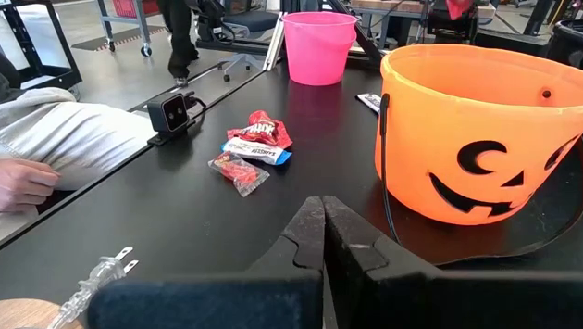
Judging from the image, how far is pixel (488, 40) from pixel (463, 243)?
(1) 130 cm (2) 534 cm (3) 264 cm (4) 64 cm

(3) 264 cm

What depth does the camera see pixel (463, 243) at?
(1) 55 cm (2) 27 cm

(2) 27 cm

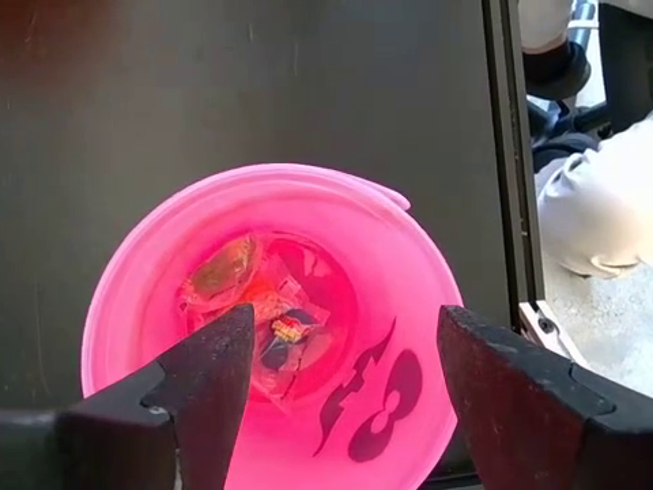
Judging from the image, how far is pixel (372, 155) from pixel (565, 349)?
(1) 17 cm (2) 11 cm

(1) 17 cm

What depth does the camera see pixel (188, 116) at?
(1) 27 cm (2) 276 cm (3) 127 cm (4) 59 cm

(1) 27 cm

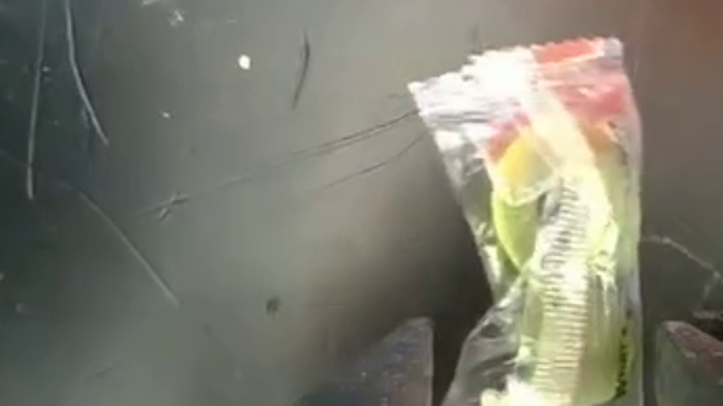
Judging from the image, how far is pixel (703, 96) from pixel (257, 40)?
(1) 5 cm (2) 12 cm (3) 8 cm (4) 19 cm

(3) 8 cm

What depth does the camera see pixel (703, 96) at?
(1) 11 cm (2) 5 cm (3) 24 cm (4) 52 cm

(1) 11 cm

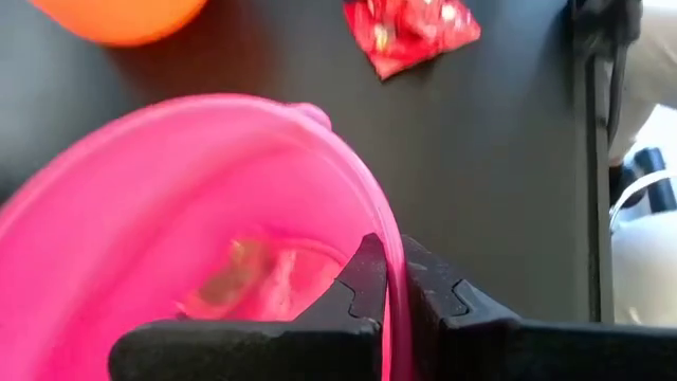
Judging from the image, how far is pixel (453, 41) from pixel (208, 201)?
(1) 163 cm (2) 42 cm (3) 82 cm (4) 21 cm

(4) 21 cm

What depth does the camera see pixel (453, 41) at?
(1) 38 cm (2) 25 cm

(2) 25 cm

